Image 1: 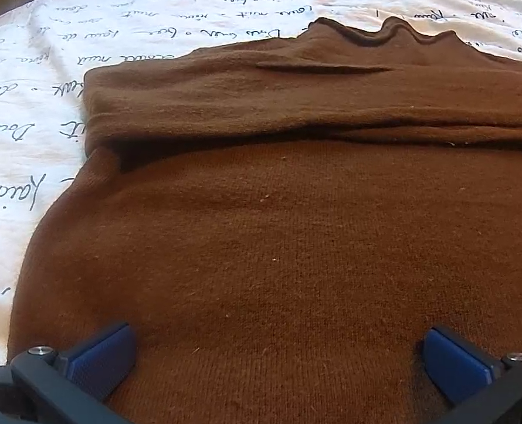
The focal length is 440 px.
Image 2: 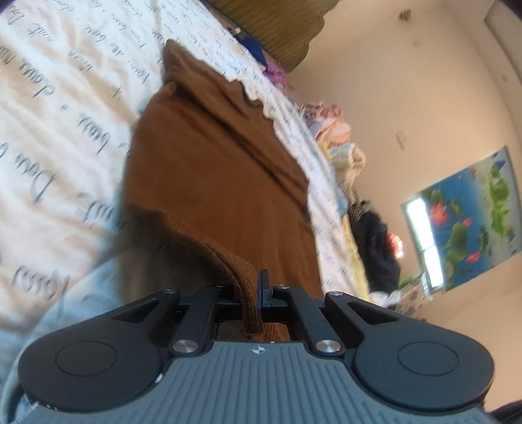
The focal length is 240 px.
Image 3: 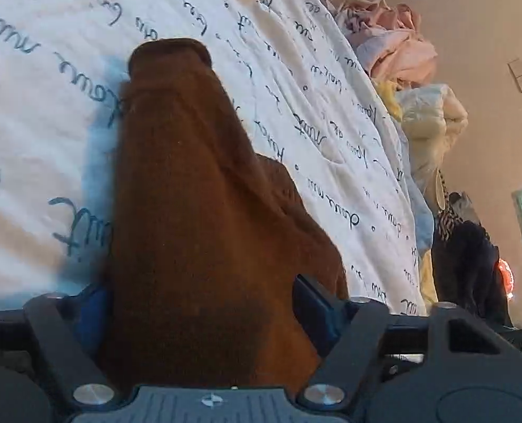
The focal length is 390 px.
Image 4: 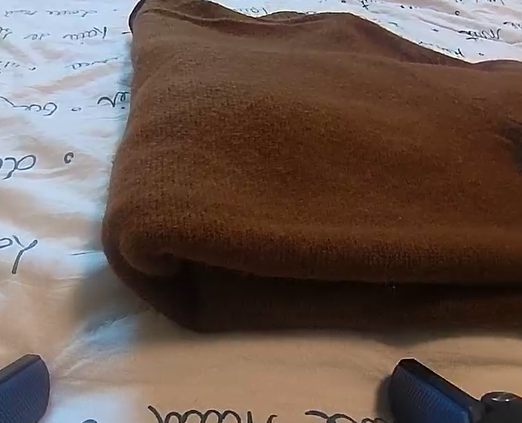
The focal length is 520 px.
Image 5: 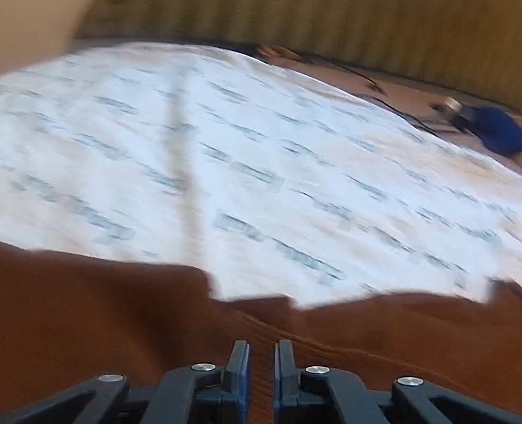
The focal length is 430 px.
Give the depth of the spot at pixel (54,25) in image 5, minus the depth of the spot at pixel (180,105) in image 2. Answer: 48.7 centimeters
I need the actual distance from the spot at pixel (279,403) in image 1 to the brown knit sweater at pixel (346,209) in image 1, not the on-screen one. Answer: 9.4 centimeters
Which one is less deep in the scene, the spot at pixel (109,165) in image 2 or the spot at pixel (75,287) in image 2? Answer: the spot at pixel (75,287) in image 2
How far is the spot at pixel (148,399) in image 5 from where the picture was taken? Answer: 8.6 centimeters
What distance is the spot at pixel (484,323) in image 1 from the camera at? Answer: 13.5 centimeters
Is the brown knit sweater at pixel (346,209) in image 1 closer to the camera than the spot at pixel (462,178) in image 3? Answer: yes
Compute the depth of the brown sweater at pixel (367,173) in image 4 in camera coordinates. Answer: 16.9 centimeters
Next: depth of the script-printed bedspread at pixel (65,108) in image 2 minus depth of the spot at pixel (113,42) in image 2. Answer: -6.0 centimeters
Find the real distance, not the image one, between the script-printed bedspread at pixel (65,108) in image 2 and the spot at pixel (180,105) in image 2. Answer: 15.9 centimeters
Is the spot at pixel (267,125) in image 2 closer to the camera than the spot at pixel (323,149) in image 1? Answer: no
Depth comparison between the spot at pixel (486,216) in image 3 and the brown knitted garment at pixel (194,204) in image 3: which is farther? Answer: the spot at pixel (486,216) in image 3
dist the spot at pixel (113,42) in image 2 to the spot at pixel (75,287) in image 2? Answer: 26.8 centimeters
